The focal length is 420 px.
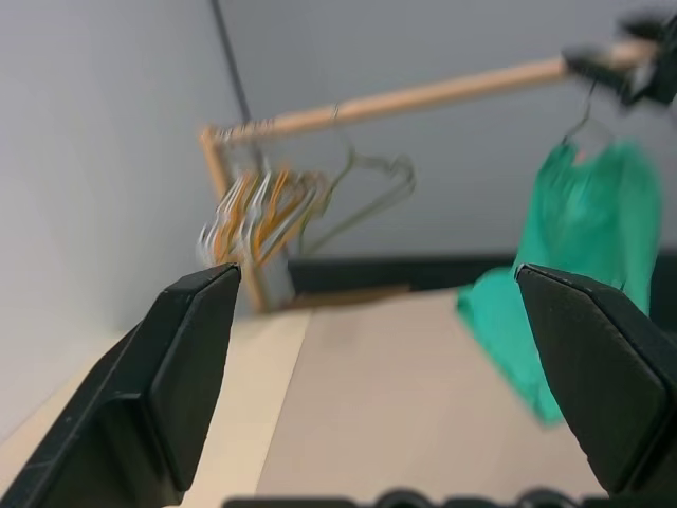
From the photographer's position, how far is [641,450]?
6.4 centimetres

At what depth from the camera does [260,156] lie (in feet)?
2.179

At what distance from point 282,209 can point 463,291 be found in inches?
12.28

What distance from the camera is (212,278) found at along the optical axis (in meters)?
0.087

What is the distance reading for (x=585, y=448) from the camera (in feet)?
0.258

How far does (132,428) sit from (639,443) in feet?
0.257

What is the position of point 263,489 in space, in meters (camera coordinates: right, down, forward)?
(-0.070, 0.227, 0.396)

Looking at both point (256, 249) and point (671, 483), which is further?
point (256, 249)

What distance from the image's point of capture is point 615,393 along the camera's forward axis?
0.070 metres

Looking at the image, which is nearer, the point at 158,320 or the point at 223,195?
the point at 158,320

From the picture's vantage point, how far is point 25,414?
22.16 inches

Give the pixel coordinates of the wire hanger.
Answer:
[587,113]

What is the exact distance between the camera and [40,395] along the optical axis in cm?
58.6

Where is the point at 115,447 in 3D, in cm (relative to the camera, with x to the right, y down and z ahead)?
(-3.2, 2.8, 6.0)

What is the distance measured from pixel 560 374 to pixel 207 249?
1.849 feet

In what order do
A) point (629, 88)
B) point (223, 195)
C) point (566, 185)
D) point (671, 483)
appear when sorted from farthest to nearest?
1. point (223, 195)
2. point (566, 185)
3. point (629, 88)
4. point (671, 483)

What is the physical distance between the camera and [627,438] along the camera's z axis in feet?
0.219

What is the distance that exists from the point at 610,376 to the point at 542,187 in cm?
51.8
